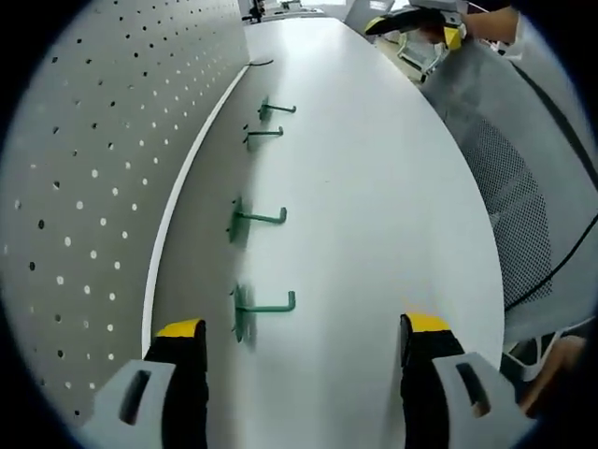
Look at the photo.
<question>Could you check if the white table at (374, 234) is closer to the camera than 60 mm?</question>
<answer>no</answer>
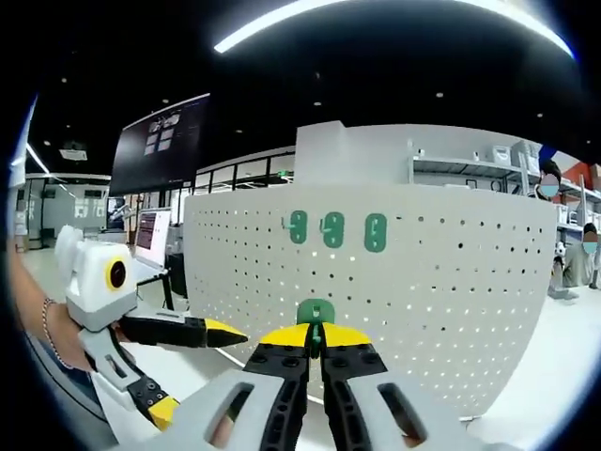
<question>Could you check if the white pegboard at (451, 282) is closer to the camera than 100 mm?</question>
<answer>no</answer>
